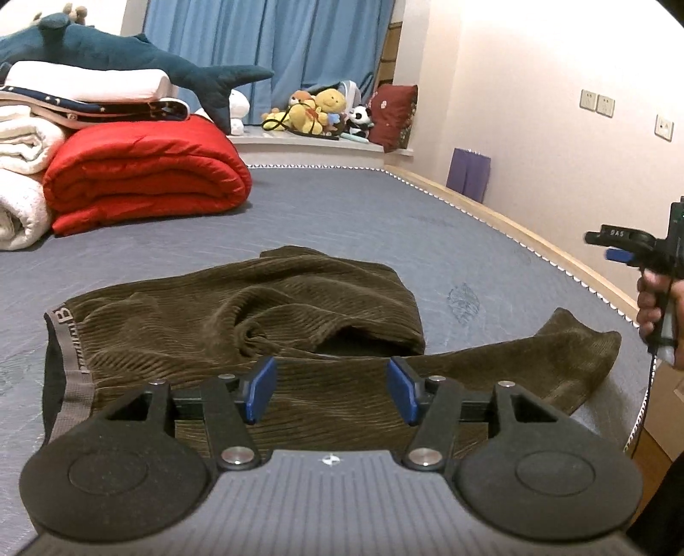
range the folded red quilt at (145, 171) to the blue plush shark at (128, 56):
44 centimeters
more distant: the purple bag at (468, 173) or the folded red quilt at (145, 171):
The purple bag
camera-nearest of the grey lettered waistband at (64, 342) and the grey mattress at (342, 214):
The grey lettered waistband
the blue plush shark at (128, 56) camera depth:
61 centimeters
